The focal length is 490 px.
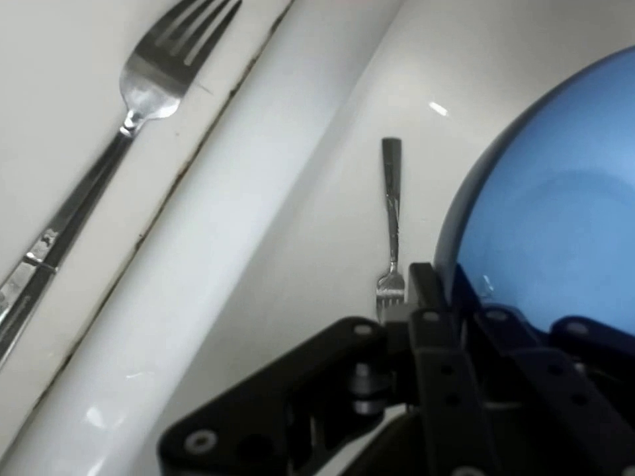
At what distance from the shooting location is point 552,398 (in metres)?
0.086

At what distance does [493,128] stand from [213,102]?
0.294 meters

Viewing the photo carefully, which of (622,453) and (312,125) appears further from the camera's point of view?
(312,125)

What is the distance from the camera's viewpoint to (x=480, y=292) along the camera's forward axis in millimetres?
170

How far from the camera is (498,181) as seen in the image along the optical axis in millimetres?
157

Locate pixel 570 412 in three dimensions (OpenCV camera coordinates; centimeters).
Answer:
(4.4, 3.1, 8.2)

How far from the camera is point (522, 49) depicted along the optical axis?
397 mm

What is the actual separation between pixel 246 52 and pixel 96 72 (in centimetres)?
6.7

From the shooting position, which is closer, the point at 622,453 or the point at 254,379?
the point at 622,453

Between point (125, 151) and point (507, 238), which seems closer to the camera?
point (507, 238)

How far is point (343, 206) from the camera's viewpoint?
428 millimetres

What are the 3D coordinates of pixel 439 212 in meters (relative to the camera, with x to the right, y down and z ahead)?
(0.115, -0.024, 0.449)

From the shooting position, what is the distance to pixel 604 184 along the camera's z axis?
0.168m

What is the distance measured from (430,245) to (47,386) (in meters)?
0.325

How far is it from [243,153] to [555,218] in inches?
5.46

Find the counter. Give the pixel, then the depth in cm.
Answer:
(8,99), 21.6 cm

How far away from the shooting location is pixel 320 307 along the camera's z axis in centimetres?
42.3

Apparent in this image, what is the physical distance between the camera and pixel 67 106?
0.722 feet
